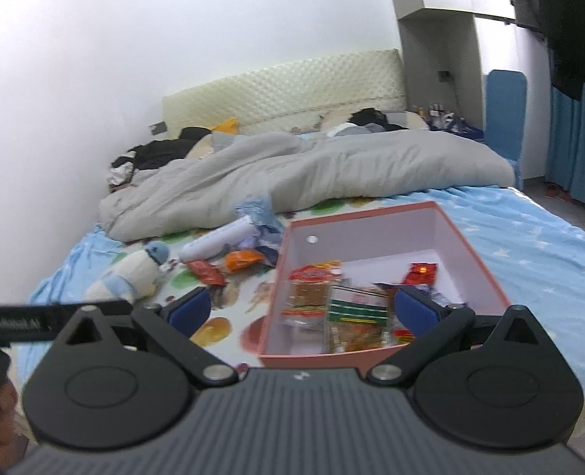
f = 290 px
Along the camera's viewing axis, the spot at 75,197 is 1.486 m out.
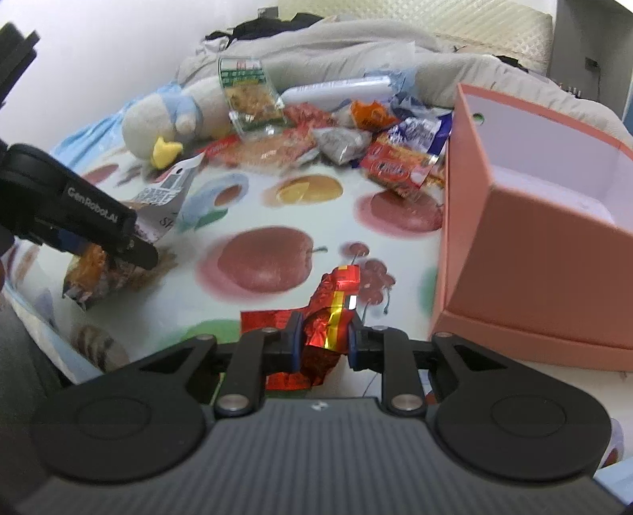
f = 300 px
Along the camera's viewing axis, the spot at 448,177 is 0.298 m out.
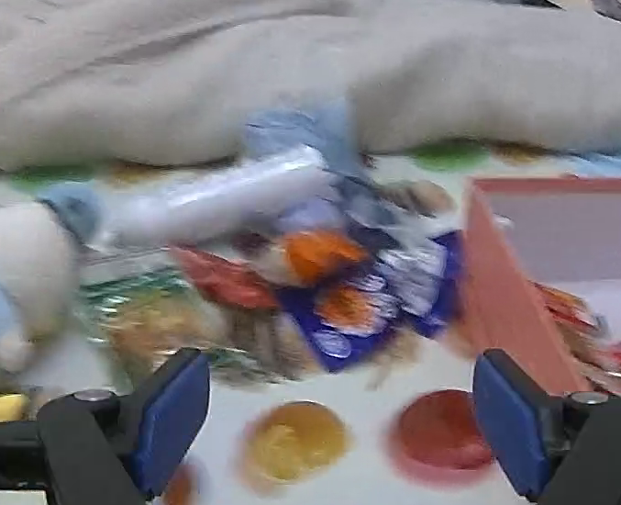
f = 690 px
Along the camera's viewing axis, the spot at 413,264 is 0.609 m out.
